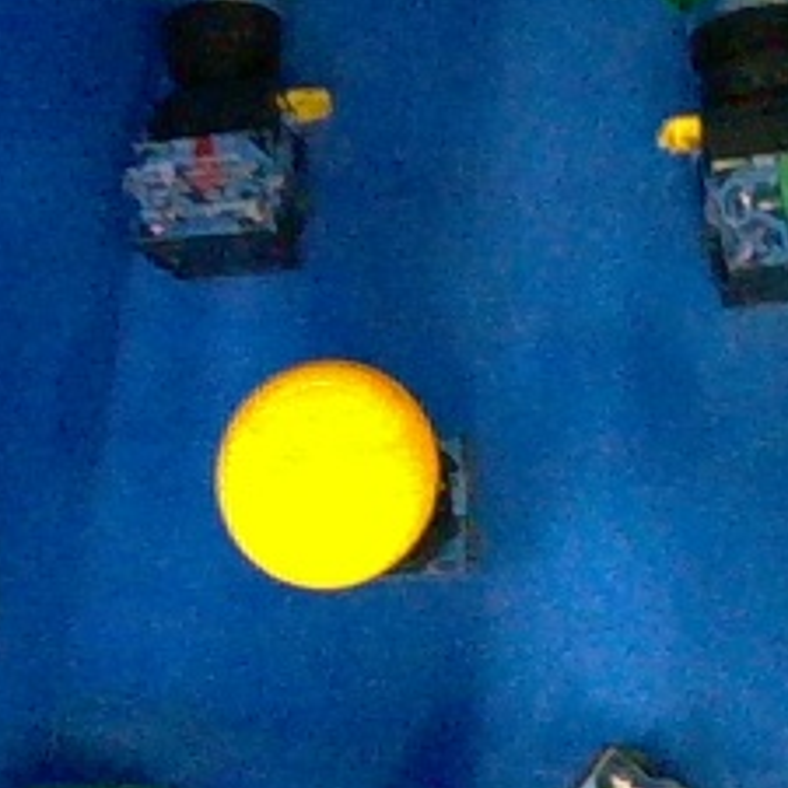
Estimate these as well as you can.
**Question:** need width of the yellow button
**Answer:** ~38 millimeters

**Question:** What's the camera's distance to the yellow button?
**Answer:** ~228 millimeters

